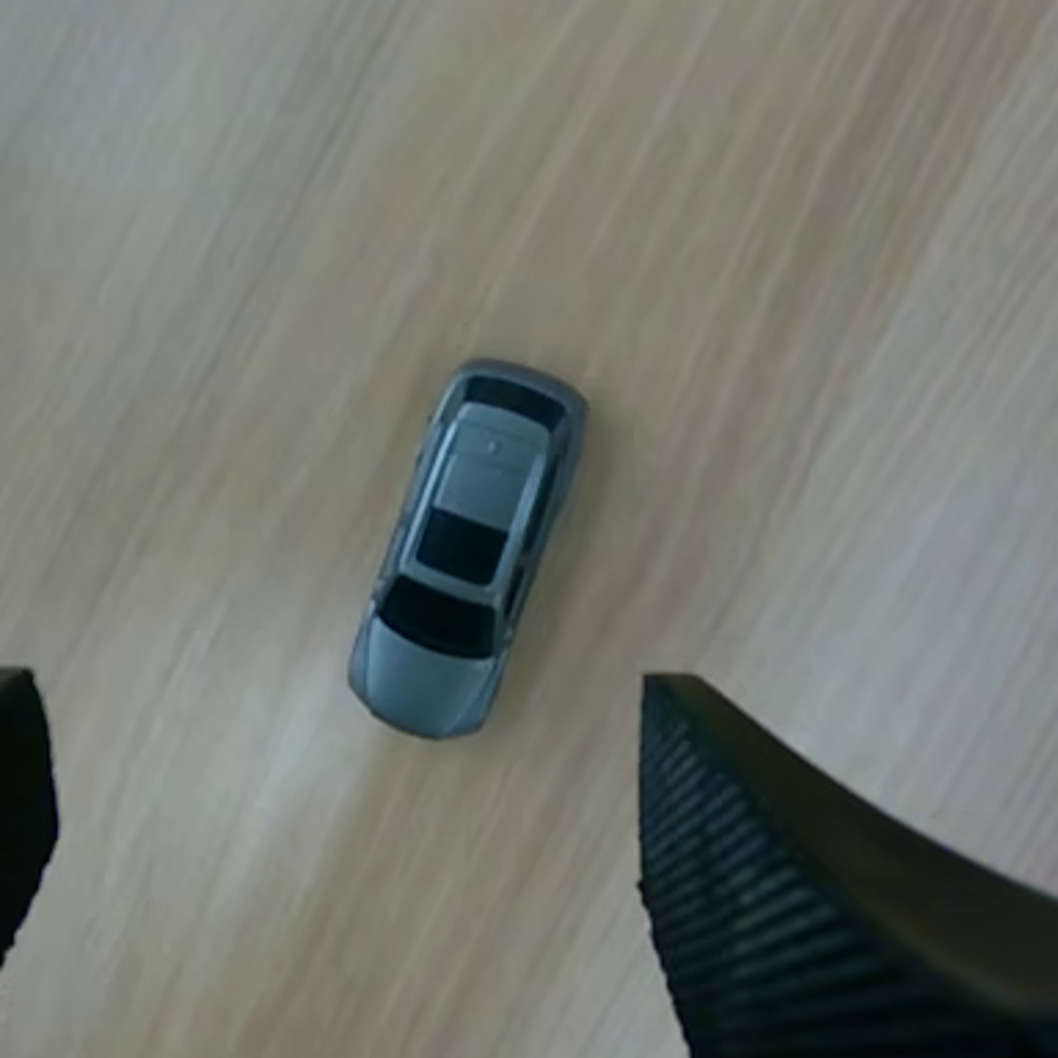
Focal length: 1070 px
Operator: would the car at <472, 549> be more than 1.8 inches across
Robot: no
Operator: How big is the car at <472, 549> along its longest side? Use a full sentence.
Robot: The maximum extent of the car at <472, 549> is roughly 2.6 inches.
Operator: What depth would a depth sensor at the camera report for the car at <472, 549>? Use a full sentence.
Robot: Looking through the camera, the car at <472, 549> is about 7.1 inches away.
